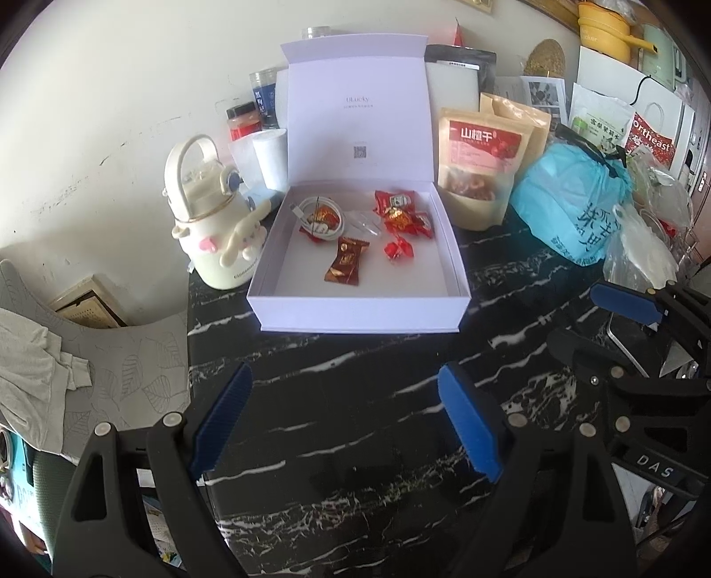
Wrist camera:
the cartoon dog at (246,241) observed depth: 28.3 centimetres.
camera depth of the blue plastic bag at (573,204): 26.2 centimetres.
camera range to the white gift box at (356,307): 25.4 centimetres.
